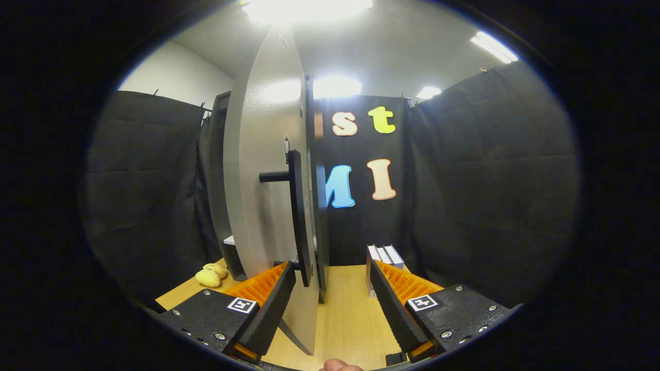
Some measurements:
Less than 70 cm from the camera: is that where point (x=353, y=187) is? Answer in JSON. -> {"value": false}
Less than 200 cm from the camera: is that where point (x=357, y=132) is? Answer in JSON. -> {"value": true}
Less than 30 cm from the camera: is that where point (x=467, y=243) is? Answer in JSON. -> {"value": false}
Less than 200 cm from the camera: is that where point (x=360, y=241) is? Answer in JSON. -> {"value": true}
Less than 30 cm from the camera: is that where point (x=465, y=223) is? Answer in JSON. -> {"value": false}
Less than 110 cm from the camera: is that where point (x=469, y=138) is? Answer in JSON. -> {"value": true}
